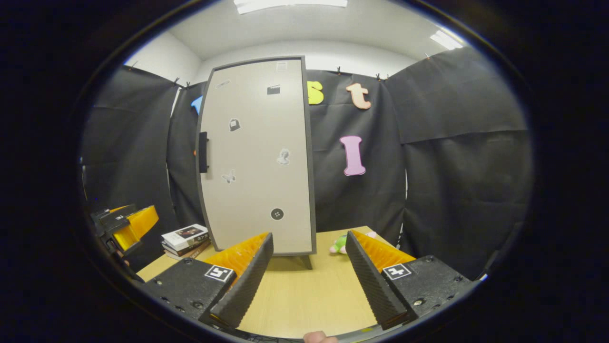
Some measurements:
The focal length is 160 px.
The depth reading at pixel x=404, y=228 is 1.05 m.
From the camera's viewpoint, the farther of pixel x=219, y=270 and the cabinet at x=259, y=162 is the cabinet at x=259, y=162.
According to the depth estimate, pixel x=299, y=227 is 0.48 m from the camera.
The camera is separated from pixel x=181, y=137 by 0.89 m.
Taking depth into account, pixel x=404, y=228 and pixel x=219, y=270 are 1.42 m apart.
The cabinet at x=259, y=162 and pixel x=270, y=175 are 0.06 m apart.
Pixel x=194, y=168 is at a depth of 0.90 m.
